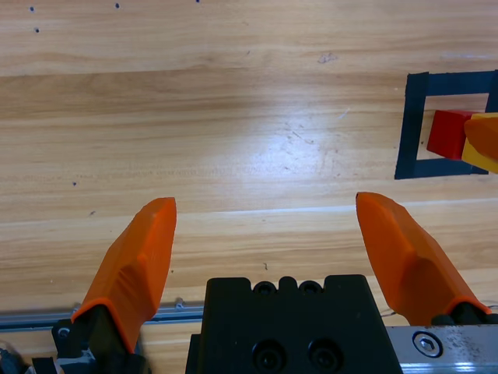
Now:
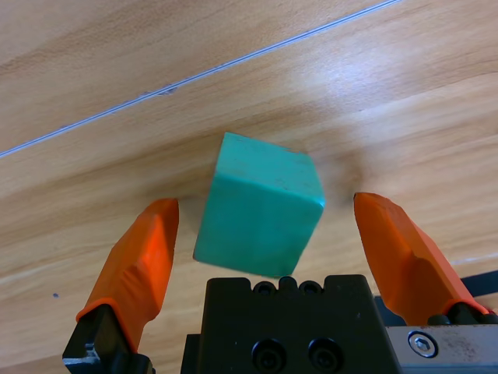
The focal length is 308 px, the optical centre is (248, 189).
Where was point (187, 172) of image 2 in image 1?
out of view
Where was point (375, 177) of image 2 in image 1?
out of view
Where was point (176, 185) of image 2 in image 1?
out of view
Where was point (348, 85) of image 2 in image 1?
out of view
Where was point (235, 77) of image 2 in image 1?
out of view
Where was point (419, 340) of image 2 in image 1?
on the gripper
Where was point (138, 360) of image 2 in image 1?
on the gripper
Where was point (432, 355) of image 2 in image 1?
on the gripper
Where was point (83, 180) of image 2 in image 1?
out of view
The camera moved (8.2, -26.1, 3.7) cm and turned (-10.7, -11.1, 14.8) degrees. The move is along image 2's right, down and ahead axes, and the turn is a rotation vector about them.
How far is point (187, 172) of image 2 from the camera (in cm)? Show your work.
Same point in image 1: out of view, so can't triangulate
Estimated depth ≈ 14.5 cm
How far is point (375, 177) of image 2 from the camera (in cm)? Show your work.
Same point in image 1: out of view, so can't triangulate
Estimated depth ≈ 14.4 cm
